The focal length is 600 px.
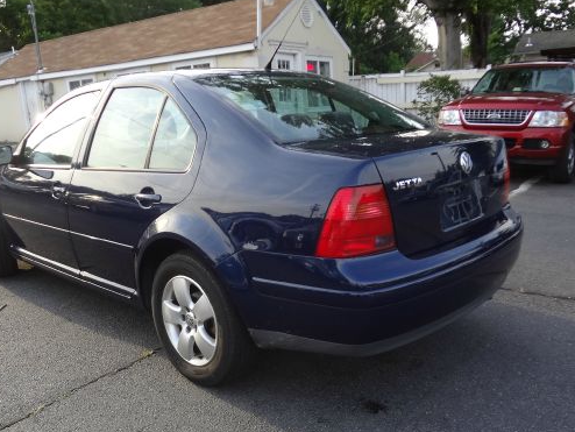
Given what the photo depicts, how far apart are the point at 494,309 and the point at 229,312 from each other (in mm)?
2057

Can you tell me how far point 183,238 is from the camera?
2892 mm

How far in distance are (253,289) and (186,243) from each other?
0.44 metres

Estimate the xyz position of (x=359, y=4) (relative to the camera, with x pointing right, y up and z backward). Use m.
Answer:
(2.25, 6.65, -18.94)

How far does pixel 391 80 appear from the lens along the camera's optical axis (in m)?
16.8

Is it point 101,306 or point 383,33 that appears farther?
point 383,33

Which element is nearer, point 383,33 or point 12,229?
point 12,229

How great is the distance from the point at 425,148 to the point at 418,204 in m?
0.30

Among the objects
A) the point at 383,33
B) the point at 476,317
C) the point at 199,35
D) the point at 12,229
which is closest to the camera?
the point at 476,317

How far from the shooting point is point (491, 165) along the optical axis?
321 cm

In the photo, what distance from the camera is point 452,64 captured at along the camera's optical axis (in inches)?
675

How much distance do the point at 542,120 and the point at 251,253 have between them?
6.79 meters

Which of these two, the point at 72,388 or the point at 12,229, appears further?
the point at 12,229

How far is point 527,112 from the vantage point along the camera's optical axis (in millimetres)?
8297

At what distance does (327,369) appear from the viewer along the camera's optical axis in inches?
129

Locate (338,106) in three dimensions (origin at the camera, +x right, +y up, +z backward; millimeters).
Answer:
(301, 650, -3568)

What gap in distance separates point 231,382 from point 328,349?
700mm

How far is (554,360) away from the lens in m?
3.24

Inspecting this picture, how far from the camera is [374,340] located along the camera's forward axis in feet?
8.35

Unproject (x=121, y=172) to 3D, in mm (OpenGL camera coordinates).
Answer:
(-935, 242, -3371)

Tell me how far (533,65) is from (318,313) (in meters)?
8.54

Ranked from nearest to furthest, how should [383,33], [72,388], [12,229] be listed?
1. [72,388]
2. [12,229]
3. [383,33]

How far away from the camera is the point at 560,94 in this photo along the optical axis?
28.6ft
